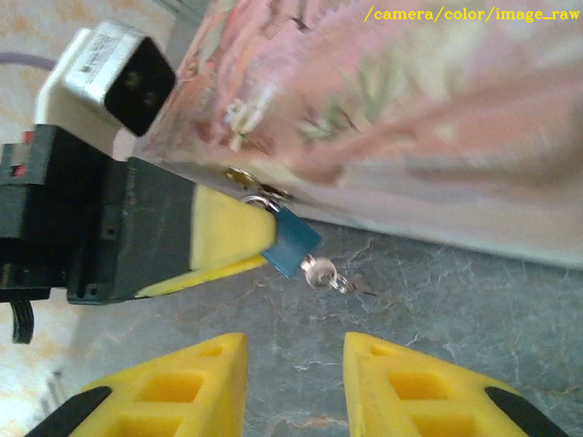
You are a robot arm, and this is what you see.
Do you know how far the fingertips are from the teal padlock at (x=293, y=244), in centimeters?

7.2

